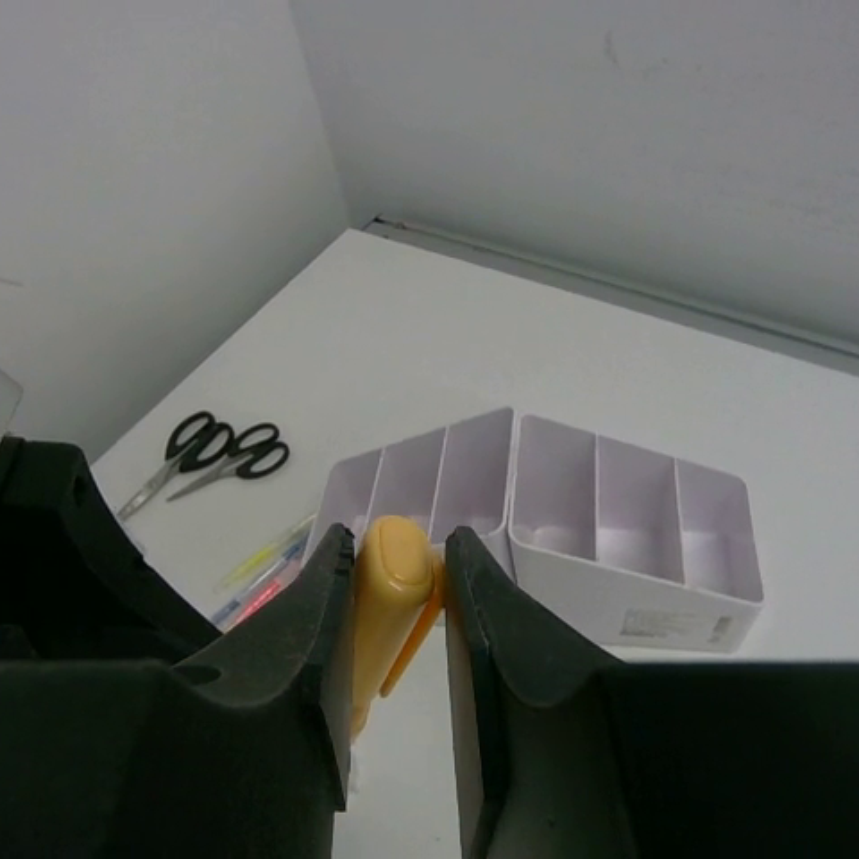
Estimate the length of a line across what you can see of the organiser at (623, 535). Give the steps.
True size ~ 27.9 cm
Opposite edges: (350, 459), (762, 588)
Apparent size = sqrt((762 - 350)**2 + (588 - 459)**2) = 432 px
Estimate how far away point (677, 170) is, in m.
0.627
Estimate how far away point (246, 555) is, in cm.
57.1
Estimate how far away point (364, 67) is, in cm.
76.2
